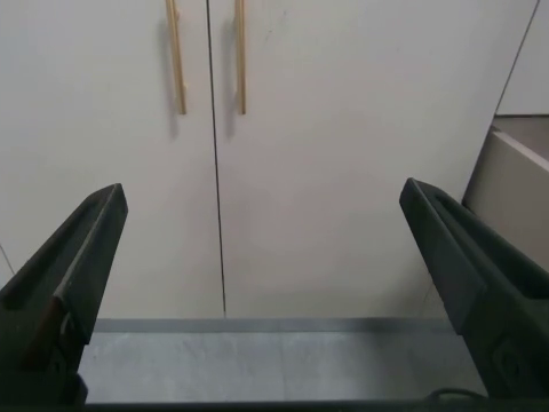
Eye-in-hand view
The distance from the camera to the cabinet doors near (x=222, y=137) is 54.2 centimetres.
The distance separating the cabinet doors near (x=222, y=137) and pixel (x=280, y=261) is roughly 26.1 centimetres.
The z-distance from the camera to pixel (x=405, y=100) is 53.9 centimetres.
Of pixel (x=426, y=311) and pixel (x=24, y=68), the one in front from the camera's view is pixel (x=24, y=68).
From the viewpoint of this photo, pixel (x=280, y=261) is 68.4 centimetres away.
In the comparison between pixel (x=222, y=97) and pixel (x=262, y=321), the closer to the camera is pixel (x=222, y=97).
